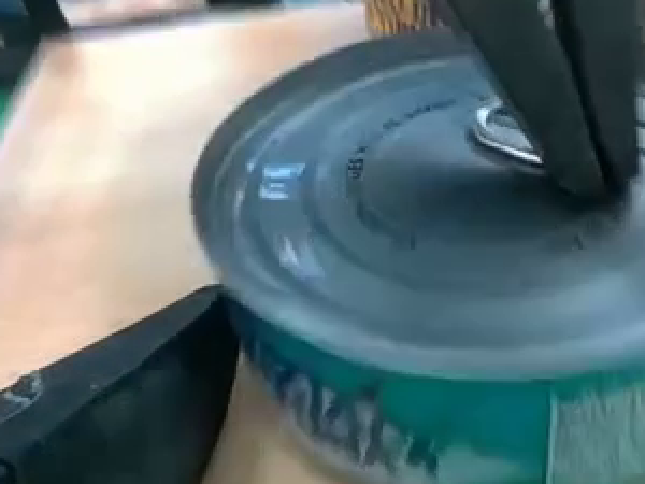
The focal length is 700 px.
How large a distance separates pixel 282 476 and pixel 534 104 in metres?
0.062

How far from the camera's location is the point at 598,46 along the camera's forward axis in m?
0.086

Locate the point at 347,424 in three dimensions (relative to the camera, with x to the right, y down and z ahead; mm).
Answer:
(3, 22, 85)

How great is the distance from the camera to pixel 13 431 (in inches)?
2.75

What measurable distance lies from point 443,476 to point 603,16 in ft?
0.201

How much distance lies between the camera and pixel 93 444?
75mm

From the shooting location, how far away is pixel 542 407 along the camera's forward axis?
72 mm

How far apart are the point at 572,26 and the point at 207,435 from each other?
73 mm

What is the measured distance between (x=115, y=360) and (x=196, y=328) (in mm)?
13

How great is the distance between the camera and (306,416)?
0.296 ft

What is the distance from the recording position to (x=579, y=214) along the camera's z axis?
8.8 centimetres

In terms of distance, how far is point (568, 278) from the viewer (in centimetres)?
7.8

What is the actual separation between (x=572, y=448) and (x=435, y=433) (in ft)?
0.052

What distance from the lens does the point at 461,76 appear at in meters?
0.121

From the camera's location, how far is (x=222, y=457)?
0.106 meters

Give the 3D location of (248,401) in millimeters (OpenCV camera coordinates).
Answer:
(-11, 24, 112)

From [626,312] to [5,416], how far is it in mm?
63

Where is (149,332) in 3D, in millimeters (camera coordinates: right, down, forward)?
(-21, 11, 91)
